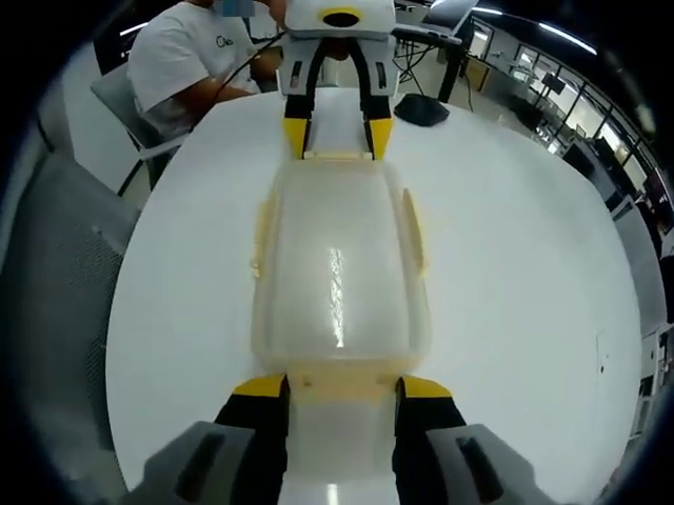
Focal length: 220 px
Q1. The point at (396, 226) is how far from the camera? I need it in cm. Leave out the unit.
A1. 15.9

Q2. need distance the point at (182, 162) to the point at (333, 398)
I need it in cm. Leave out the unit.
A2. 29.6

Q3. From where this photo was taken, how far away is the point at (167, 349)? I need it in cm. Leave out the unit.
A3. 12.1

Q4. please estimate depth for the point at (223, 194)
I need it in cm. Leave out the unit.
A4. 18.0

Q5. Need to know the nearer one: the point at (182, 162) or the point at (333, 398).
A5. point at (333, 398)

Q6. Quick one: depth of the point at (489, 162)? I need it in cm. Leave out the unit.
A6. 22.7

